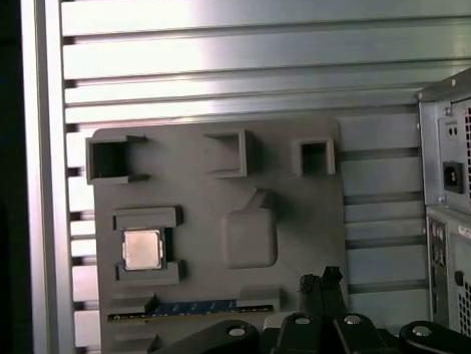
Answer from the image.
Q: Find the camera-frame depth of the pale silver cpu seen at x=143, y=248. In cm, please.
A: ~33.5 cm.
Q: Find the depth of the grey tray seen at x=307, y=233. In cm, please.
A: ~35.2 cm.
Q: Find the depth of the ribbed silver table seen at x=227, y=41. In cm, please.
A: ~36.3 cm.
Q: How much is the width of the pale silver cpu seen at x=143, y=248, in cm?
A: ~3.4 cm.
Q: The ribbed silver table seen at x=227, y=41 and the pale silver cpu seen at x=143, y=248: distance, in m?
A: ~0.195 m.
